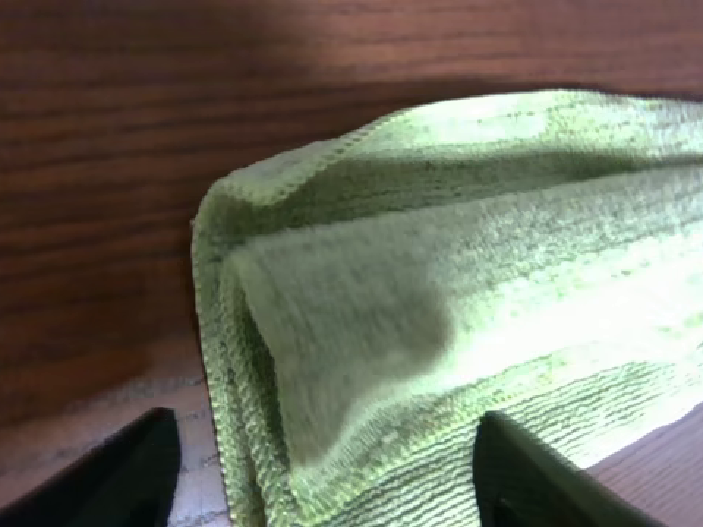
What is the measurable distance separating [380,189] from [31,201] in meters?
0.084

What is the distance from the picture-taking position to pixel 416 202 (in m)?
0.137

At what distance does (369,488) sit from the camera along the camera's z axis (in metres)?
0.122

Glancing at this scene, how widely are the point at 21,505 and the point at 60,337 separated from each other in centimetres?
5.2

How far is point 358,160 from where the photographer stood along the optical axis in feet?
0.417

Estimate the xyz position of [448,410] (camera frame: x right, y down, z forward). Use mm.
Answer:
(26, 40, 132)

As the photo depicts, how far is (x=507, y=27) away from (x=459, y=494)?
14.6cm

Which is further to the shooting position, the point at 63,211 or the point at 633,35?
the point at 633,35

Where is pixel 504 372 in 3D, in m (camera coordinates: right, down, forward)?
(0.044, 0.032, 0.141)

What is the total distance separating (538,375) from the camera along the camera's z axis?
0.488ft

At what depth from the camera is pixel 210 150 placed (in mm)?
115

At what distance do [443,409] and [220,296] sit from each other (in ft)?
0.223

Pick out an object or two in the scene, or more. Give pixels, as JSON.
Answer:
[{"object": "cloth", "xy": [510, 293]}]

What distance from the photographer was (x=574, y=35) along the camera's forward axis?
173 millimetres

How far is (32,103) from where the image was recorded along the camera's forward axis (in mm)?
97

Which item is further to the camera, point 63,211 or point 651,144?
point 651,144

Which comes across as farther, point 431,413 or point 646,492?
point 646,492

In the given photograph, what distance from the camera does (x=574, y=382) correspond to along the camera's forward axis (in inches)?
6.23
